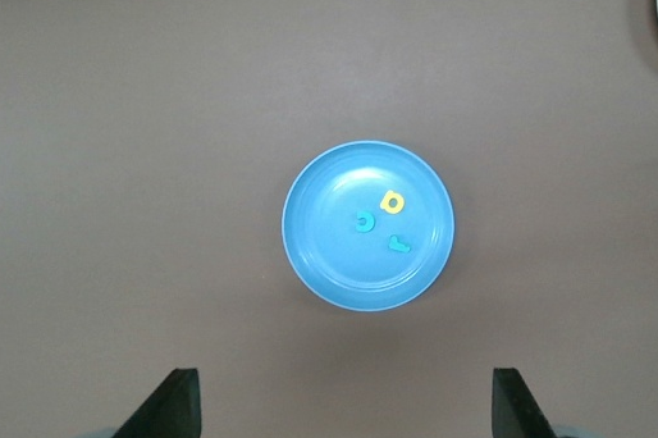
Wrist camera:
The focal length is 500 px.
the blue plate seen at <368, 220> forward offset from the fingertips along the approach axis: 0.42 meters
